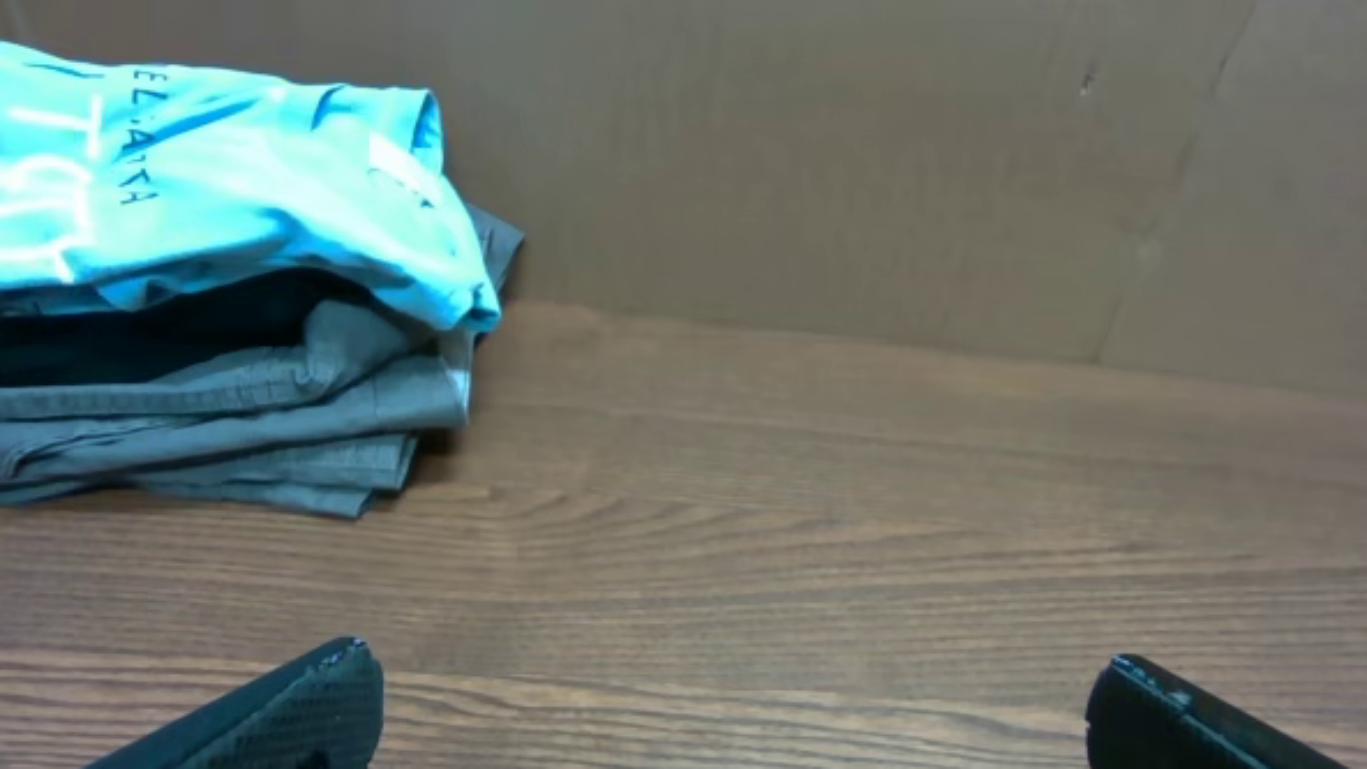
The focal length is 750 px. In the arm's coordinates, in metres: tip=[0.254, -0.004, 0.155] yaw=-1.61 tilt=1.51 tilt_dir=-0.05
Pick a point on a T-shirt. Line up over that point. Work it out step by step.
T-shirt: pixel (197, 176)
Spot straight below the gripper: below the image
Offset right in the image ≈ -0.244 m
Offset up in the image ≈ 0.275 m
Image right, in the arm's axes = (cos(yaw), sin(yaw)) = (cos(-1.61), sin(-1.61)) = (-0.039, -0.999)
Image up, in the arm's axes = (-sin(yaw), cos(yaw)) = (0.999, -0.039)
Move = offset right × image right + offset up × image up = -0.244 × (-0.039, -0.999) + 0.275 × (0.999, -0.039) = (0.284, 0.233) m
New position = tip + move = (0.254, -0.004) + (0.284, 0.233) = (0.538, 0.229) m
Length of the move = √(0.284² + 0.233²) = 0.367 m
Already lined up (within 0.02 m)? 0.367 ≥ 0.02, so no
